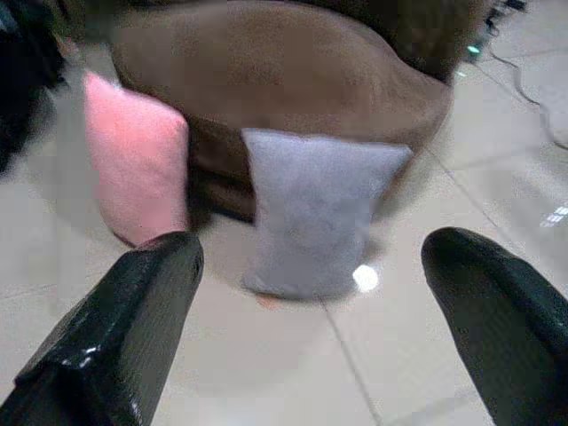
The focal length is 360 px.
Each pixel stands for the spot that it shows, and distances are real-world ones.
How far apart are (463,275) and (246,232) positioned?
2.905ft

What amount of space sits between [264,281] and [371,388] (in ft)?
1.002

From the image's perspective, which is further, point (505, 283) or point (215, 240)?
point (215, 240)

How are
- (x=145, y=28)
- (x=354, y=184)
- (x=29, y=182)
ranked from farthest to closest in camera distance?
(x=29, y=182) > (x=145, y=28) > (x=354, y=184)

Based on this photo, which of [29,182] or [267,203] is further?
[29,182]

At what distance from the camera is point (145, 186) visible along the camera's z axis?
2.316 ft

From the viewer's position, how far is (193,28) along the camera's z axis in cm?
80.2

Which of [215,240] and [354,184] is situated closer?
[354,184]

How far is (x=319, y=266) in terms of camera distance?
716 millimetres

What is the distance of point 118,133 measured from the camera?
68.3cm

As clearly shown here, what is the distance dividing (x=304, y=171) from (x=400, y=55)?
1.482ft

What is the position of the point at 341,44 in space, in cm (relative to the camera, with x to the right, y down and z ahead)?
(11.9, -37.5, 81.1)

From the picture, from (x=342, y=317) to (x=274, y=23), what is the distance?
0.690 metres

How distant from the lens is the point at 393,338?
2.636ft

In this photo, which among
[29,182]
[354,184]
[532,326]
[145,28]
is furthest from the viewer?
[29,182]

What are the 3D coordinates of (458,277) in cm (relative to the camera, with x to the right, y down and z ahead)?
(4.1, 1.5, 8.7)

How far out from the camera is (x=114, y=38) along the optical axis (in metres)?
0.838

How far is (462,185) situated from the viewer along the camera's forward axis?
1.117 m

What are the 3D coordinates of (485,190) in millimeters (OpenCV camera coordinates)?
(605, -70, 1114)

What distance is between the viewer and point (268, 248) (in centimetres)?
71.7

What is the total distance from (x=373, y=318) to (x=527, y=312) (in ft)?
2.665

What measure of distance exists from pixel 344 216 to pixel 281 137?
173mm

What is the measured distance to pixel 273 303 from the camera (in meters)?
0.840
